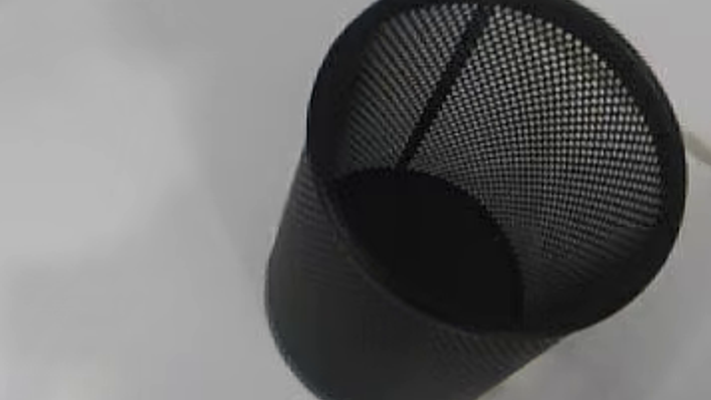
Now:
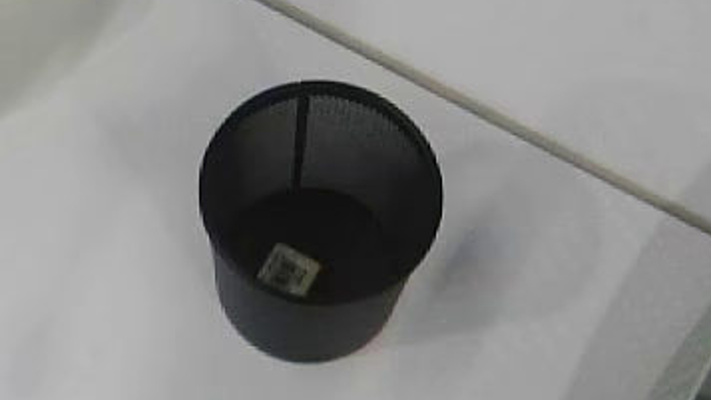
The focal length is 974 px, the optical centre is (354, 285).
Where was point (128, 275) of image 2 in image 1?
[141, 244]
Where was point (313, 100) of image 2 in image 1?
[498, 14]
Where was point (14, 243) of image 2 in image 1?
out of view
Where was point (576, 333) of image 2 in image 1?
out of view
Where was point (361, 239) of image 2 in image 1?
[478, 255]
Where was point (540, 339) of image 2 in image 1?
out of view
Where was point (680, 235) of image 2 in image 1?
out of view
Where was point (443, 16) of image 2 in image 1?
out of view
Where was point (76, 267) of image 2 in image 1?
[68, 219]
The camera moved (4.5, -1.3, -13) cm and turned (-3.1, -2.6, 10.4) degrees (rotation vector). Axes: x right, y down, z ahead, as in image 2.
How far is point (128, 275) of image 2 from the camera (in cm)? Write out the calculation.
In image 1: (141, 244)
Lens distortion: small
With the camera's turn undone = (141, 244) rotated by (3.1, 2.6, -10.4) degrees = (178, 227)
Shift in x = 178 − 128 = 50 px
Pixels from centre = 178 − 354 = -176 px
Depth = (focal length × move right − pixels from centre × move ahead) ÷ shift = (974 × 4.5 − (-176) × (-13)) ÷ 50 = (4383 − 2288) ÷ 50 = 2095 ÷ 50 = 41.9 cm
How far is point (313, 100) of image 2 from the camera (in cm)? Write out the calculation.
In image 1: (498, 14)
Lens distortion: small
With the camera's turn undone = (498, 14) rotated by (3.1, 2.6, -10.4) degrees = (489, -72)
Shift in x = 489 − 313 = 176 px
Pixels from centre = 489 − 354 = 135 px
Depth = (focal length × move right − pixels from centre × move ahead) ÷ shift = (974 × 4.5 − 135 × (-13)) ÷ 176 = (4383 − (-1755)) ÷ 176 = 6138 ÷ 176 = 34.9 cm
